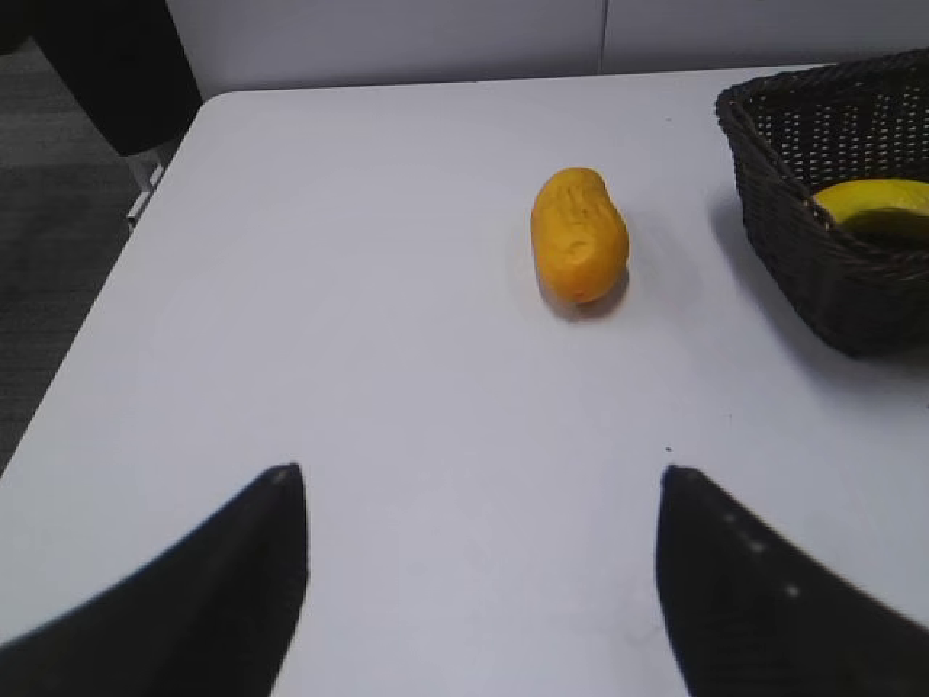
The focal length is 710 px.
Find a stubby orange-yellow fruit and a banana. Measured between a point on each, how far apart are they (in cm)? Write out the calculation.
Stubby orange-yellow fruit: at (579, 237), depth: about 45.0 cm
Banana: at (878, 208), depth: about 45.2 cm
Difference across the image: about 18.8 cm
Depth difference = 45.2 - 45.0 = 0.2 cm
Total distance = sqrt(difference across the image^2 + depth difference^2) = sqrt(18.8^2 + 0.2^2) = 18.8 cm
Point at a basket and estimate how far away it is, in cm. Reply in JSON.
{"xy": [813, 262], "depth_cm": 39.6}
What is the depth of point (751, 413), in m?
0.410
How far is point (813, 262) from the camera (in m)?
0.396
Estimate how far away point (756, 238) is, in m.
0.474
